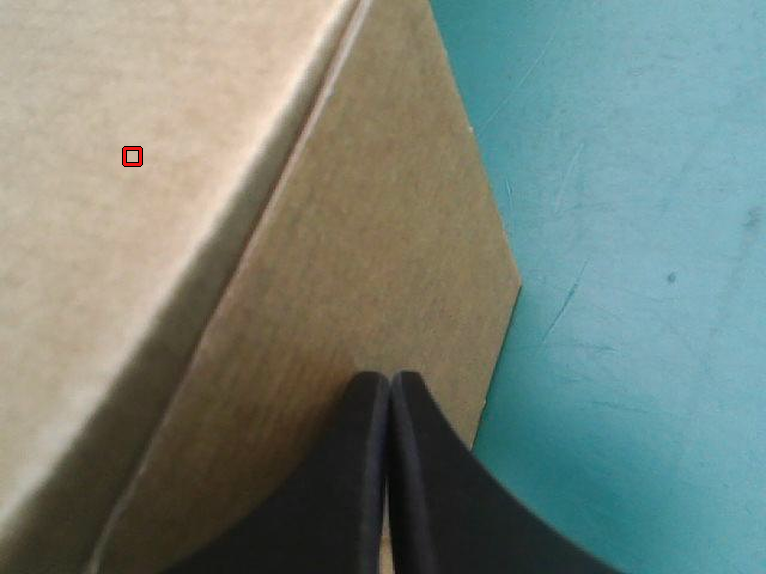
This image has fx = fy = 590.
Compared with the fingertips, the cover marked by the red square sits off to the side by 1.5 inches to the left.
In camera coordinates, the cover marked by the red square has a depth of 3.4 inches.
